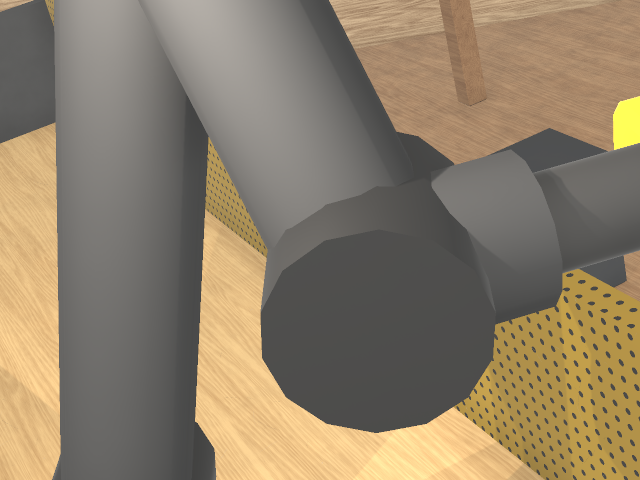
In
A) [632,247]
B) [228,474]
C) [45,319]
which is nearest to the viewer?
[632,247]

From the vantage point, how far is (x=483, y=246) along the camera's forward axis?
491 millimetres

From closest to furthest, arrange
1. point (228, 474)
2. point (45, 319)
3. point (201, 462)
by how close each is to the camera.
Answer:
point (201, 462)
point (228, 474)
point (45, 319)

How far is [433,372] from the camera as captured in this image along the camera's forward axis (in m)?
0.484

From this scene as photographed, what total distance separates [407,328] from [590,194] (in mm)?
103

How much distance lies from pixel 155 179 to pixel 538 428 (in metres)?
0.354

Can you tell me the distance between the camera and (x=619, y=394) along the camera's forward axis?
0.681m

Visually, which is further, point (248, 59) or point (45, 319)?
point (45, 319)

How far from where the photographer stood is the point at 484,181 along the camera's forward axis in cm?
50.3

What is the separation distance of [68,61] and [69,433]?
0.203 metres

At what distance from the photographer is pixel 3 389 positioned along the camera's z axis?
1.083 meters

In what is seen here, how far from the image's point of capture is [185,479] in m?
0.658

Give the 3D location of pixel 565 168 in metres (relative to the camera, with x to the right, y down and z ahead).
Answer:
(0.105, -0.031, 0.525)

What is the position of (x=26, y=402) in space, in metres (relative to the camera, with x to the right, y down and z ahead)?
(-0.252, 0.140, 1.055)

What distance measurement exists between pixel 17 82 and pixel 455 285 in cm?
129.6

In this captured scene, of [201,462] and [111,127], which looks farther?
[201,462]

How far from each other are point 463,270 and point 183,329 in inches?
7.55

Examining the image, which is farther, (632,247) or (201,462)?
(201,462)

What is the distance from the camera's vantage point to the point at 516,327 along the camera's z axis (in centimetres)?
76.2

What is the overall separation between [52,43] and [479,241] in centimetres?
127.2

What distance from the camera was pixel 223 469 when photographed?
35.69 inches

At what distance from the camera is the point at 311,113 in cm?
48.3

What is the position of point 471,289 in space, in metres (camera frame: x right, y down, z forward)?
(0.058, 0.019, 0.466)
